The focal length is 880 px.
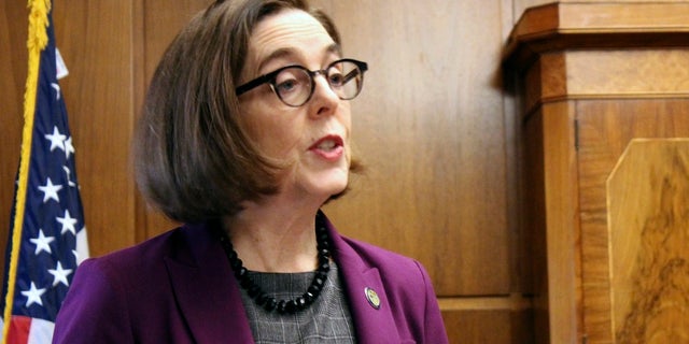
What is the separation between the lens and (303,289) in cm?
153

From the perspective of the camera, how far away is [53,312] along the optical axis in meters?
2.67

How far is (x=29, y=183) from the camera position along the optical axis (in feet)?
8.84

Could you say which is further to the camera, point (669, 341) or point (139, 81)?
point (139, 81)

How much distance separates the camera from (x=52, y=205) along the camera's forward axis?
272cm

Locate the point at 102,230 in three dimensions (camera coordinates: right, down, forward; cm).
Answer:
(-87, 21, 313)

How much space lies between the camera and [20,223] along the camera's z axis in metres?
2.62

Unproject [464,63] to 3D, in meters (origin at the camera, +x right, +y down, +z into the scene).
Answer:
(0.44, -0.40, 3.21)

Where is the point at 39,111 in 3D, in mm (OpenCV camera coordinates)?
(-969, -193, 2781)

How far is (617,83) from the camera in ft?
9.14

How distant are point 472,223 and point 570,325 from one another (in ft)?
1.96

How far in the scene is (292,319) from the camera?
148 centimetres

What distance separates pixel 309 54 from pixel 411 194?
1.73 m

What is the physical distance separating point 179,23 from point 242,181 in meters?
1.92

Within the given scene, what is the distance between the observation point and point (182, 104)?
1.48 metres

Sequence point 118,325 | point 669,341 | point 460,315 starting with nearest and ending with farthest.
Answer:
1. point 118,325
2. point 669,341
3. point 460,315

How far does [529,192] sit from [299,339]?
1852 millimetres

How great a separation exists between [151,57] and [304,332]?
197cm

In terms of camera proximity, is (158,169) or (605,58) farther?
(605,58)

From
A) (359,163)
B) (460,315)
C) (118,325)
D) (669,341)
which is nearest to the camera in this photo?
(118,325)

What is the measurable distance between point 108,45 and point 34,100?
51 centimetres

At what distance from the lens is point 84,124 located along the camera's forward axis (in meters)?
3.15

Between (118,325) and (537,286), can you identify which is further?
(537,286)
